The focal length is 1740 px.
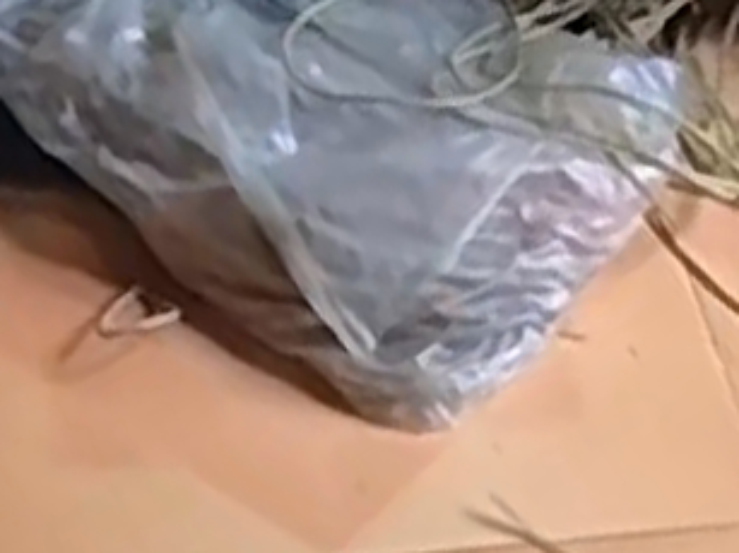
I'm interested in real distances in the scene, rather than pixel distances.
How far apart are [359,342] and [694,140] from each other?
343 mm

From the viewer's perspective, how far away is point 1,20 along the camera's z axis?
1.49 metres

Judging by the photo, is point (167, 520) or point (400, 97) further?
point (400, 97)

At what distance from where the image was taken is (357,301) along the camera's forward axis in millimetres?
1247

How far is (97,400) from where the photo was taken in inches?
48.91

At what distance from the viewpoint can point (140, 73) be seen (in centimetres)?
140.1

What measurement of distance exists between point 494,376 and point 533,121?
7.97 inches

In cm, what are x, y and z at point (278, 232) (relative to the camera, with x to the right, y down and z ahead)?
(-6.7, -3.2, 126.7)

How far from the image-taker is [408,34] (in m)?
1.43

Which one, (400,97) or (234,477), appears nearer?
(234,477)

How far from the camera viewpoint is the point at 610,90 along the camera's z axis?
4.376 ft

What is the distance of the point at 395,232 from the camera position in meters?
1.26

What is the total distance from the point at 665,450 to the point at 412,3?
18.36 inches

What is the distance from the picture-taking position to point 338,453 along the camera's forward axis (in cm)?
120.9

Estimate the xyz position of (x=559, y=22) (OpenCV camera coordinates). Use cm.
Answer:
(16.2, -21.7, 149.8)

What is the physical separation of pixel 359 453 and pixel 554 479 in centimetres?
13.6

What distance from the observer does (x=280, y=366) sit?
50.31 inches

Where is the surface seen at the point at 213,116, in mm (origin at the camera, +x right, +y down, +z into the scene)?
(-120, -122, 1333)

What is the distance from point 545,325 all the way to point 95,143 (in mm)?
382

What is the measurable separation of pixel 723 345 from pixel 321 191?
1.042 feet
